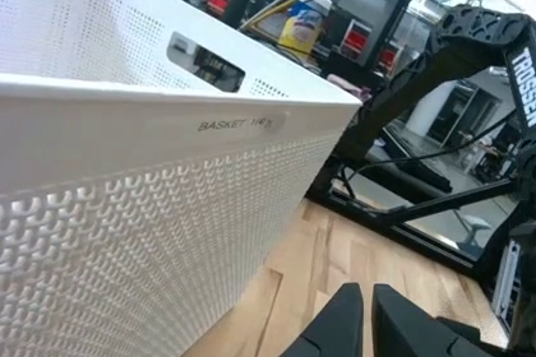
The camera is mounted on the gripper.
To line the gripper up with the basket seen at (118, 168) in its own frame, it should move 64 mm to the left and 34 mm up.
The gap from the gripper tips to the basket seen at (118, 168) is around 73 mm.
